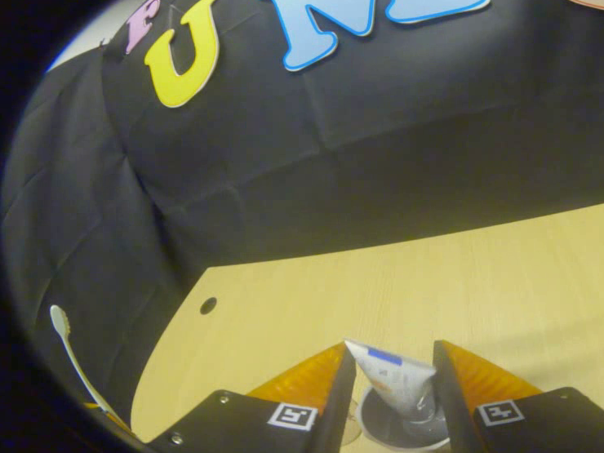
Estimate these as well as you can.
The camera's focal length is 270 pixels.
Of the spot at pixel (483,104) and the spot at pixel (478,238), which lies nearer to the camera?
=> spot at pixel (483,104)
Quick one: depth of the spot at pixel (268,337) (mm)? A rough figure will do.
=> 357
Can you tell how far the spot at pixel (423,113) is from the camera (mm)? A rough figure will do.
=> 316
Please tell me the depth of the spot at pixel (491,382) as seen from the camera. I need it in mm. A rough figure will do.
=> 69
Would the spot at pixel (363,303) be farther from the viewpoint than the spot at pixel (408,183)? Reply YES or NO.
=> NO
In three-dimensional space, how far apart are the spot at pixel (268,337) and the spot at pixel (408,183) (mm)? A rough figure will do.
=> 335
What is the Euclidean distance between the spot at pixel (423,113) and the spot at pixel (491,382) (mm)? A rough figure will do.
=> 364
